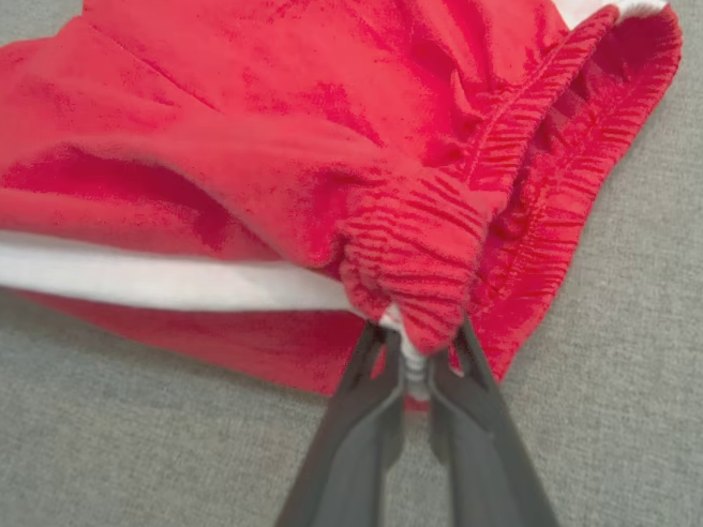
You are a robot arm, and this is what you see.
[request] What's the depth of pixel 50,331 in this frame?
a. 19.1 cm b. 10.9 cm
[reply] a. 19.1 cm
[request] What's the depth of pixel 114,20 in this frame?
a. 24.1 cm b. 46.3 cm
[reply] a. 24.1 cm
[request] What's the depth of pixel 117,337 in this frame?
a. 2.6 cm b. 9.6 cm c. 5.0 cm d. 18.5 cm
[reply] d. 18.5 cm
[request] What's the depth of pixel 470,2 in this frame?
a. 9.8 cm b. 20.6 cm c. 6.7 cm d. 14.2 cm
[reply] b. 20.6 cm
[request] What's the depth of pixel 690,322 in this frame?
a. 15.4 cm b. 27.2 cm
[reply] a. 15.4 cm
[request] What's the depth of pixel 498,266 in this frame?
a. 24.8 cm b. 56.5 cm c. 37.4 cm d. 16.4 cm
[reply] d. 16.4 cm
